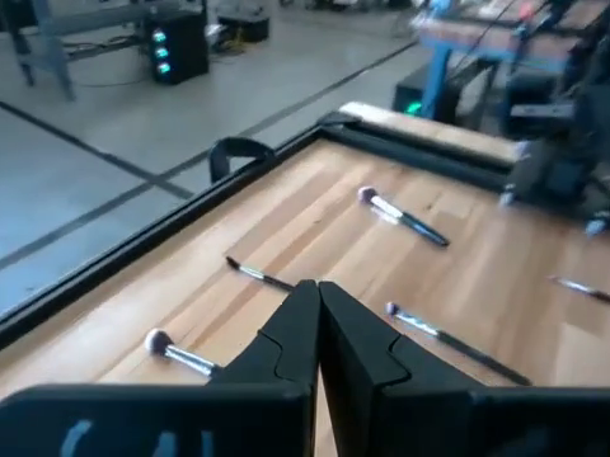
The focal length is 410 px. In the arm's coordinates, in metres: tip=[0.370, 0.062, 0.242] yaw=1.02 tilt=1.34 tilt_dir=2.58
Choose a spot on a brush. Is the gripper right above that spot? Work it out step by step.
Brush: at (256, 274)
Spot straight below the gripper: below the picture
Gap right in the picture ≈ -0.033 m
Gap up in the picture ≈ 0.272 m
Picture right, in the arm's axes = (cos(yaw), sin(yaw)) = (cos(1.02), sin(1.02)) = (0.523, 0.852)
Picture up, in the arm's axes = (-sin(yaw), cos(yaw)) = (-0.852, 0.523)
Move = gap right × picture right + gap up × picture up = -0.033 × (0.523, 0.852) + 0.272 × (-0.852, 0.523) = (-0.249, 0.114) m
New position = tip + move = (0.370, 0.062) + (-0.249, 0.114) = (0.121, 0.176) m
Distance to move = √((-0.249)² + 0.114²) = 0.274 m
Lined up (within 0.02 m)? 0.274 ≥ 0.02, so no
